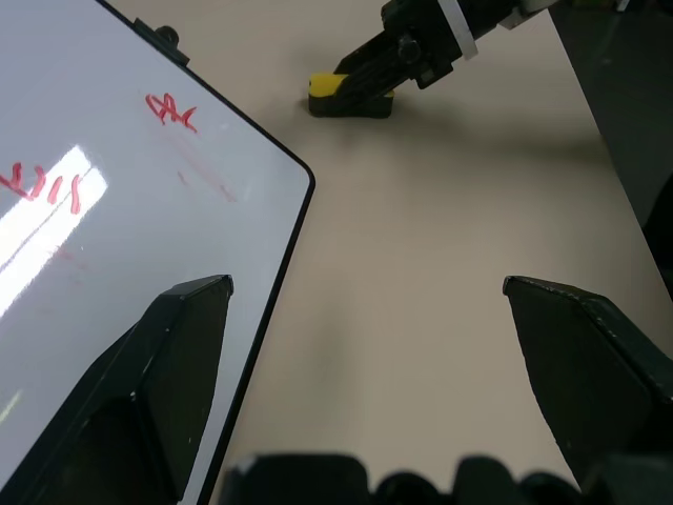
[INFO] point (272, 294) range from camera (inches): 9
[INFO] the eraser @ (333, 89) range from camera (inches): 12
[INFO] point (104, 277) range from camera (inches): 6
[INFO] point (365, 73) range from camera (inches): 11
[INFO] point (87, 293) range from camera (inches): 6
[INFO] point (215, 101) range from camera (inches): 9
